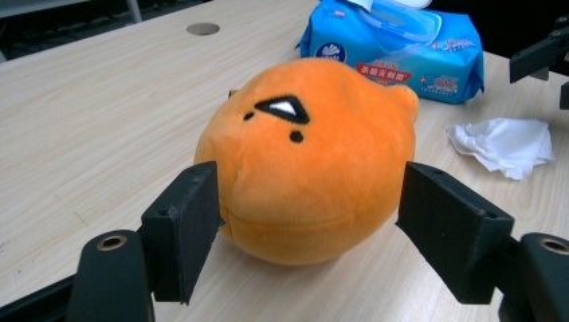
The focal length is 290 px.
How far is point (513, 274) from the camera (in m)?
0.063
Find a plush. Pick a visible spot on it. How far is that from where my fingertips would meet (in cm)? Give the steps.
Where the fingertips would meet: pixel (309, 180), depth ~ 11.4 cm
Plush: pixel (309, 167), depth ~ 12.5 cm
Ahead = object depth - fingertip depth = 12.5 - 11.4 = 1.1 cm
Right of the fingertips ~ 0.1 cm
Down from the fingertips ~ -0.5 cm
Distance = sqrt(ahead**2 + right**2 + down**2) = sqrt(1.1**2 + 0.1**2 + (-0.5)**2) = 1.2 cm
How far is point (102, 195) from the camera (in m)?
0.219
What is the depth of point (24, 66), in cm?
33.7
